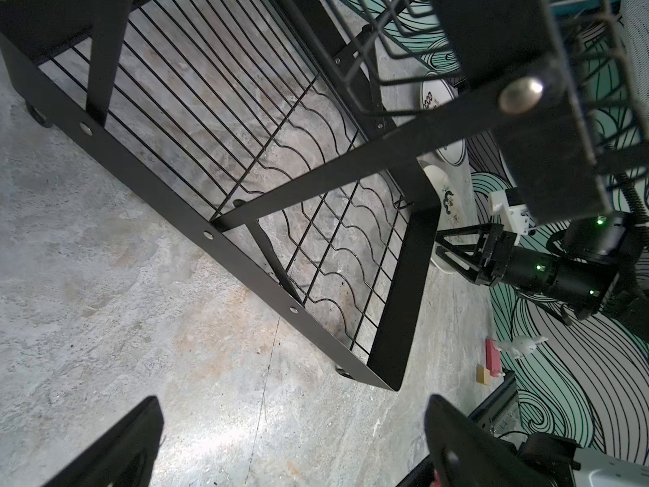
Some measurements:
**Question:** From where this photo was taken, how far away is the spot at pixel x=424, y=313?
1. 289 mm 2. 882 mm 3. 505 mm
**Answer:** 3. 505 mm

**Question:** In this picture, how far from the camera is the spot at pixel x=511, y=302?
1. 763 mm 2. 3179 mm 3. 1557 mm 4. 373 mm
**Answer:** 1. 763 mm

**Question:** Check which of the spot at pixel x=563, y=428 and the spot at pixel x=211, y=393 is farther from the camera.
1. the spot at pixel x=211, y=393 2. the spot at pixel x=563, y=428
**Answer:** 2. the spot at pixel x=563, y=428

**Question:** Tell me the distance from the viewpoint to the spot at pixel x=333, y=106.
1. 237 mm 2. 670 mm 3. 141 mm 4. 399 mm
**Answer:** 4. 399 mm

